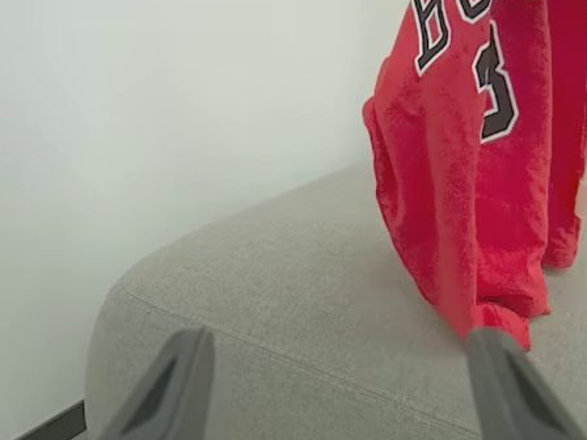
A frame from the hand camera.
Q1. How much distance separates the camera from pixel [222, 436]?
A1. Roughly 465mm from the viewpoint.

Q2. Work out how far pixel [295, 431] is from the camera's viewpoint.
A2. That's 432mm.

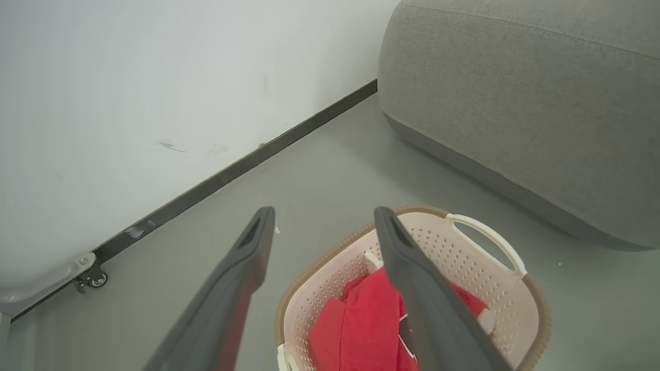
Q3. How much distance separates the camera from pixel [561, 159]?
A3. Roughly 328mm from the viewpoint.

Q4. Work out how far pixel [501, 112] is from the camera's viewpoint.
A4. That's 361mm.

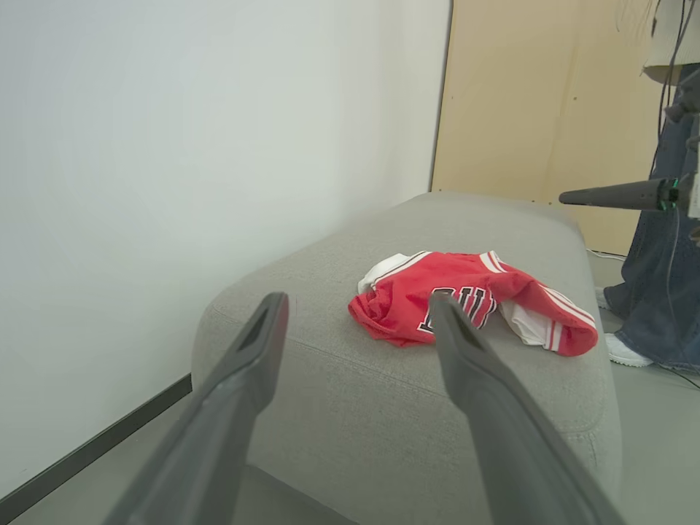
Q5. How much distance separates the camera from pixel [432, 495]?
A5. Roughly 352mm from the viewpoint.

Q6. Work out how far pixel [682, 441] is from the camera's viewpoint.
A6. That's 668mm.

